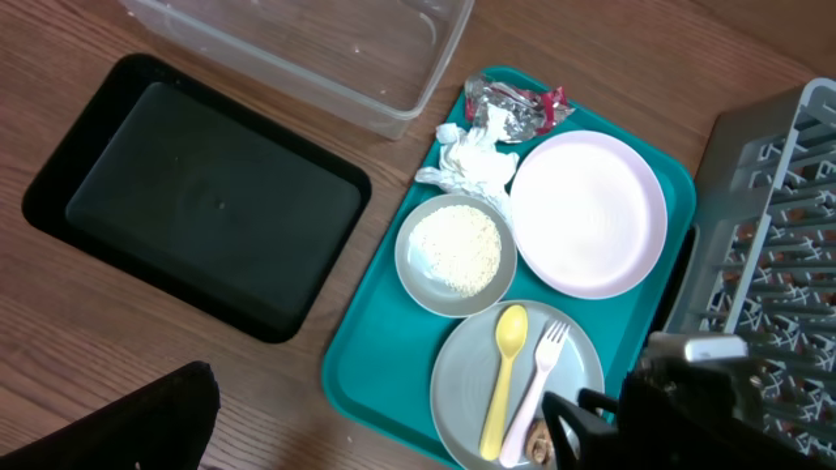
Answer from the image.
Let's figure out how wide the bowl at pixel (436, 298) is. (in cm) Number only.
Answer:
12.2
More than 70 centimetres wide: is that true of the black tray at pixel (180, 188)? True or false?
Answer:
False
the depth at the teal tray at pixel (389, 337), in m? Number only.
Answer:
0.440
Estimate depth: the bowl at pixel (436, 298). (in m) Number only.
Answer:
0.436
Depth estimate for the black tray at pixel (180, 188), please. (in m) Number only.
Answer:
0.426
